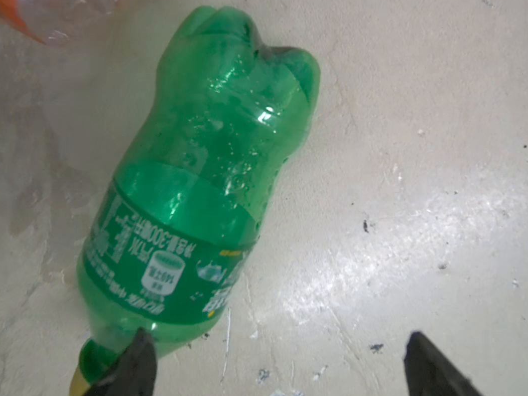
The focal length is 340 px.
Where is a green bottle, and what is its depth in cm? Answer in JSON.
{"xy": [173, 237], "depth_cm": 11.0}
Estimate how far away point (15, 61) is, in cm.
15.9
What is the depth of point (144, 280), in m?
0.111
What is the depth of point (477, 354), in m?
0.189
